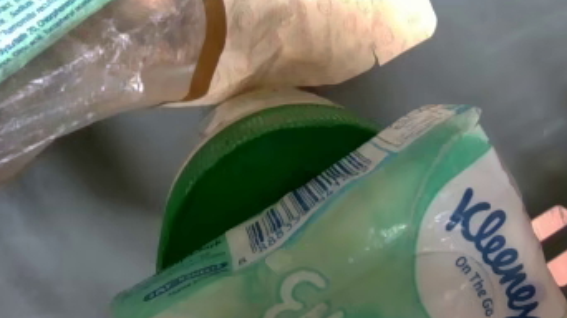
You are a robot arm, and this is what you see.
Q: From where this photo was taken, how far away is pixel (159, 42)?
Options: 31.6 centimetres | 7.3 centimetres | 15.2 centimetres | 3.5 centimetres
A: 15.2 centimetres
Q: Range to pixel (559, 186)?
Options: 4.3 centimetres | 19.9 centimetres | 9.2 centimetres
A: 19.9 centimetres
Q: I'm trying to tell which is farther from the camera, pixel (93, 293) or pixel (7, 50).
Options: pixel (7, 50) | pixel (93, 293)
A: pixel (93, 293)
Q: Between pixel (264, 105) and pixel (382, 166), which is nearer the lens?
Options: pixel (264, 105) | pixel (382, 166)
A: pixel (382, 166)
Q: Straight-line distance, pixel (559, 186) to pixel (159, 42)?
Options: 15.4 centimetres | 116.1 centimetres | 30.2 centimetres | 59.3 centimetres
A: 15.4 centimetres
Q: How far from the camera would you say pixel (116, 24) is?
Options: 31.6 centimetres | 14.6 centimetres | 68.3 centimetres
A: 14.6 centimetres
